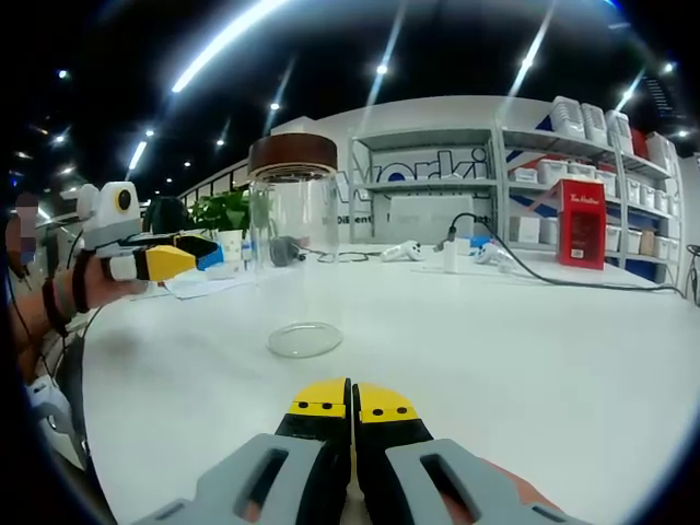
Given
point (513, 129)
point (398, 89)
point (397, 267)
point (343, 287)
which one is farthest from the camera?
point (398, 89)

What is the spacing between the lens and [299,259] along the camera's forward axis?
0.537ft

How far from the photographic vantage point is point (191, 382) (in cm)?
12.8

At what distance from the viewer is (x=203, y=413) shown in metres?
0.100

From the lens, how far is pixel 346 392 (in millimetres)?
95

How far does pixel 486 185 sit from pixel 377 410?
2.159 m

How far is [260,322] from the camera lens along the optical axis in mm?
253

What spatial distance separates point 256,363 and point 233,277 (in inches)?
15.31

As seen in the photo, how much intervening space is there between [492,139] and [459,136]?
1.353 feet

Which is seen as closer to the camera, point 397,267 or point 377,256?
point 397,267

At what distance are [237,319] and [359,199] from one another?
2.751 metres

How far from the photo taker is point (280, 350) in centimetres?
18.0

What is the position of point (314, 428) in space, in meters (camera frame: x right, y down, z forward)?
(-0.017, 0.056, 0.067)

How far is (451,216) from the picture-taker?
42.49 inches

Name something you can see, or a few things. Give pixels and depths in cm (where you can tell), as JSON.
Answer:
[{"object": "potted plant", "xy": [224, 210], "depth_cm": 69.6}, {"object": "bench stand grey shelves", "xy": [482, 186]}, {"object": "can", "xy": [293, 263], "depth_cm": 16.3}, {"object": "wide white bench", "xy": [526, 362], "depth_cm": 14.1}, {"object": "red box", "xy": [583, 224]}, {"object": "white charger block", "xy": [453, 254], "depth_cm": 45.6}]

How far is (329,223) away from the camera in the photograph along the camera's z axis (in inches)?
6.84

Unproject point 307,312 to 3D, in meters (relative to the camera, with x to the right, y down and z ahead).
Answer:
(-0.041, 0.033, 0.174)

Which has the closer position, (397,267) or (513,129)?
(397,267)
